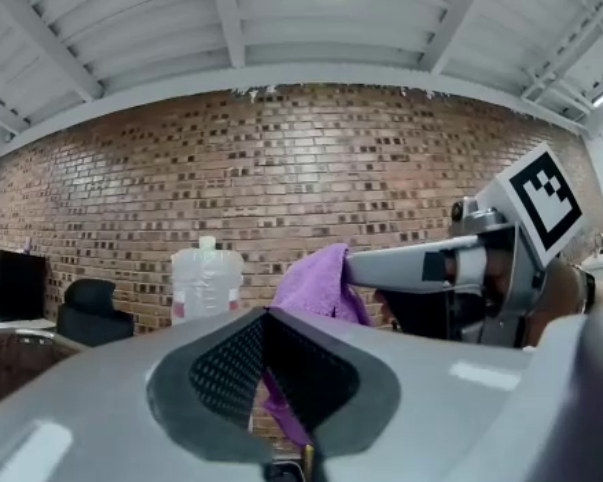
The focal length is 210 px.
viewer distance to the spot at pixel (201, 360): 6.4cm
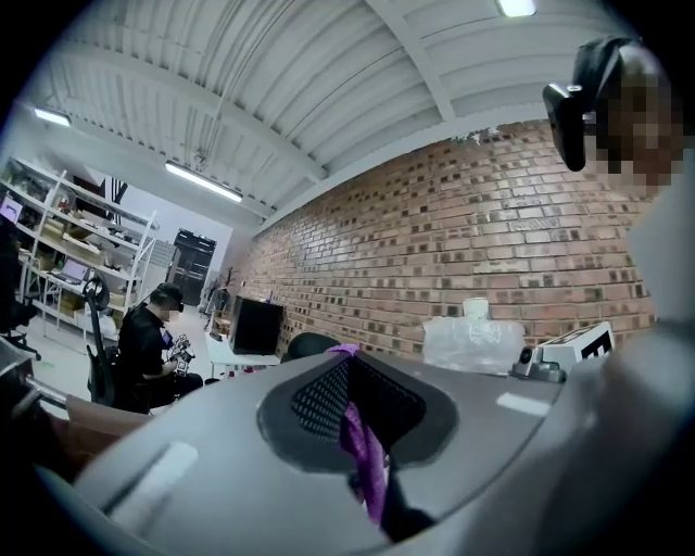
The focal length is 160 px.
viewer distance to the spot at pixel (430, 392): 5.3cm
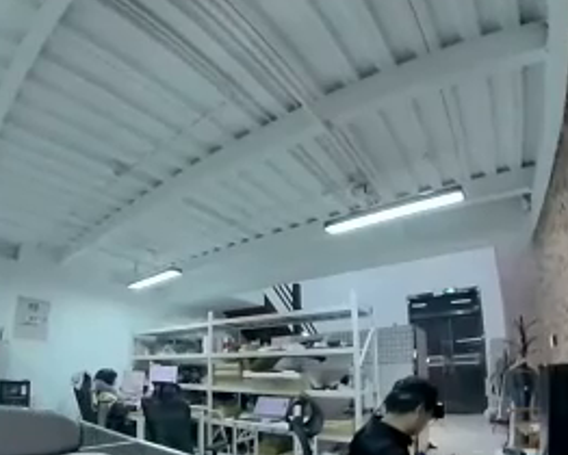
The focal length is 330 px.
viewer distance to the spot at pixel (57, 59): 198.9cm
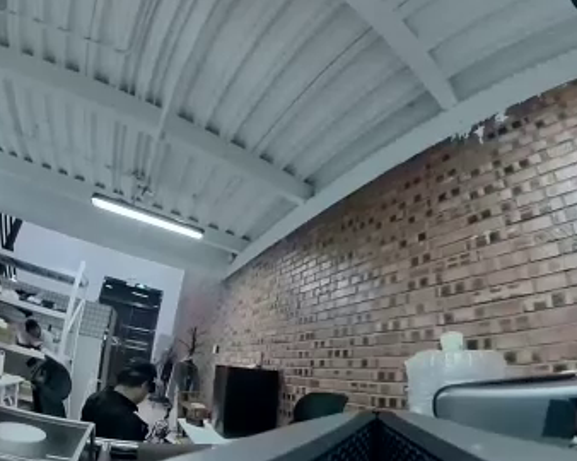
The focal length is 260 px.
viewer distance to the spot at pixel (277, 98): 245.0cm
